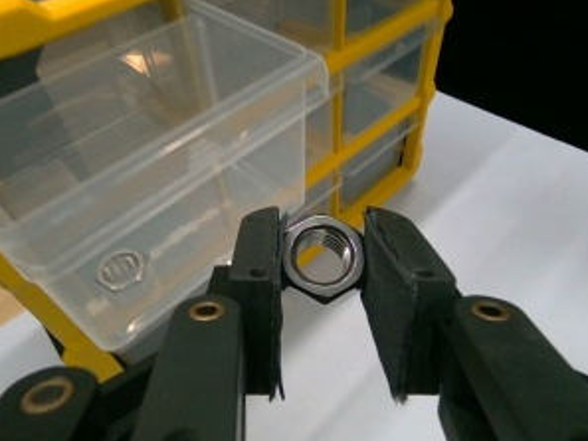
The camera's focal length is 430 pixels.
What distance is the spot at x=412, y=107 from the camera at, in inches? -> 17.0in from the camera.
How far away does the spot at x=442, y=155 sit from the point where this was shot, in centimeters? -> Close to 54.6cm.
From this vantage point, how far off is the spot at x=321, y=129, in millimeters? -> Maybe 352mm.
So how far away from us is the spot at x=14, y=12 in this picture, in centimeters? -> Roughly 15.0cm.
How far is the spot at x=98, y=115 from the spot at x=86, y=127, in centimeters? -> It's about 0.7cm.
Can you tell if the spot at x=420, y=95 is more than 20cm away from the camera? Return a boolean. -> true
